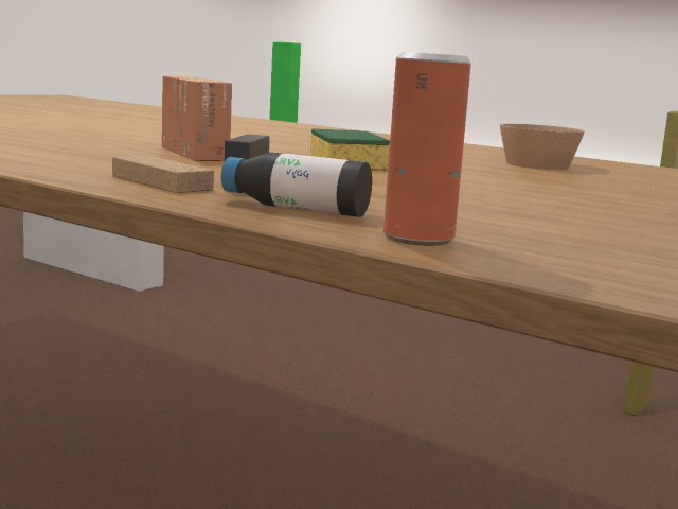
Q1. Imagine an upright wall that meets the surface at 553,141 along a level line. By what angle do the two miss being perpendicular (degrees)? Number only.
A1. 74

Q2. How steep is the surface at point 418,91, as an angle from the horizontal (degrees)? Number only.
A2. 90

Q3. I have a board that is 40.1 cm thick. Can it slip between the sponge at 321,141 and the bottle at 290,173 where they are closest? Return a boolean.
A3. false

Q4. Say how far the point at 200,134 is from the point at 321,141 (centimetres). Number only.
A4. 14.4

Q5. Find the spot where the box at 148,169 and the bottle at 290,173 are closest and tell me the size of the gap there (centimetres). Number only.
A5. 4.2

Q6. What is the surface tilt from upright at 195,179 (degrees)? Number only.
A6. 0

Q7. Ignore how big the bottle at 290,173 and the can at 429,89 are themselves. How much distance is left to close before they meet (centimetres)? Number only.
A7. 4.6

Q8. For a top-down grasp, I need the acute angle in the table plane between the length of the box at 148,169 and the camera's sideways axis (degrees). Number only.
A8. 45

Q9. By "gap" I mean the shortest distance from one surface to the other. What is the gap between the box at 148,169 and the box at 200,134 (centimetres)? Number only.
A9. 12.3

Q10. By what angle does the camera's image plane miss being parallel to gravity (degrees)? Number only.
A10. 13

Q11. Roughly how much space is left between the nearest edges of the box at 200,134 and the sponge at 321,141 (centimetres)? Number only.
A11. 10.8

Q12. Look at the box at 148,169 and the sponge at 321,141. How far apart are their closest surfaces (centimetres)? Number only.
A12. 21.5

